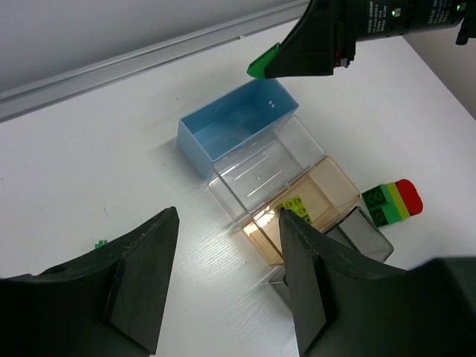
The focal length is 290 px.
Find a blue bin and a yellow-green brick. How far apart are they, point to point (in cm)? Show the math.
Blue bin: at (239, 117), depth: about 48.6 cm
Yellow-green brick: at (399, 202), depth: about 47.9 cm
Gap across the image: about 30.0 cm
Depth gap = 48.6 - 47.9 = 0.7 cm
Straight-line distance = sqrt(gap across the image^2 + depth gap^2) = sqrt(30.0^2 + 0.7^2) = 30.0 cm
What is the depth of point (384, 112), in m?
0.590
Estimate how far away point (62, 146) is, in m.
0.397
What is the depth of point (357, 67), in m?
0.617
